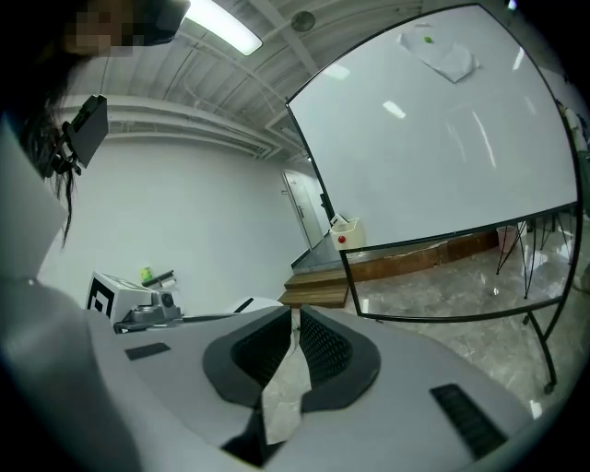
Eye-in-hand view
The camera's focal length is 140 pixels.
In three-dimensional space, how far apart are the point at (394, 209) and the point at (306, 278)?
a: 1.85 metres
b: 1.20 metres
a: 1.85 metres
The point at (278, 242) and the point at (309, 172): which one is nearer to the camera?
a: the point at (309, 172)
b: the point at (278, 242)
b: the point at (278, 242)
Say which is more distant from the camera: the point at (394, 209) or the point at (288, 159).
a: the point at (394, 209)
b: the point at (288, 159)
b: the point at (288, 159)
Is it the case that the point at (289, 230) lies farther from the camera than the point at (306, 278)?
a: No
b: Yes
b: Yes
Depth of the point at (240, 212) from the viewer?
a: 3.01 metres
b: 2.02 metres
b: 2.02 metres
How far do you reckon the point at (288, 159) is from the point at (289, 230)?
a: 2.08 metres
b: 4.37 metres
a: 2.08 metres
